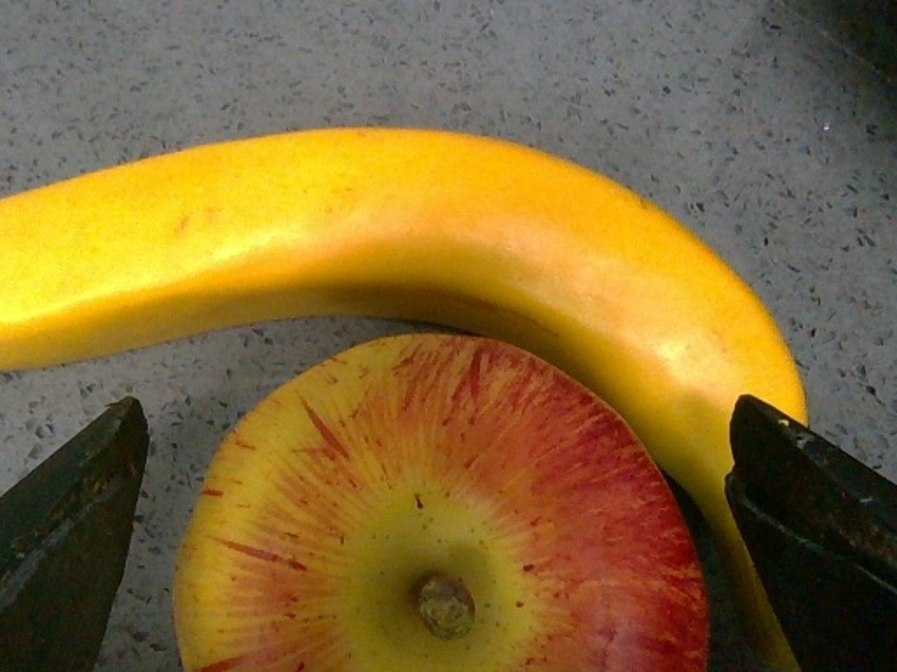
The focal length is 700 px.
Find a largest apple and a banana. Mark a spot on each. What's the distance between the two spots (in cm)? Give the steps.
Largest apple: pixel (430, 505), depth ~ 8.1 cm
Banana: pixel (473, 234), depth ~ 12.8 cm
Offset in the image plane ~ 3.6 cm
Depth offset = 12.8 - 8.1 = 4.7 cm
Total distance = sqrt(offset in the image plane**2 + depth offset**2) = sqrt(3.6**2 + 4.7**2) = 5.9 cm
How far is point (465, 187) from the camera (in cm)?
13.0
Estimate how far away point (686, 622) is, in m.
0.08
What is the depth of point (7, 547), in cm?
6.9
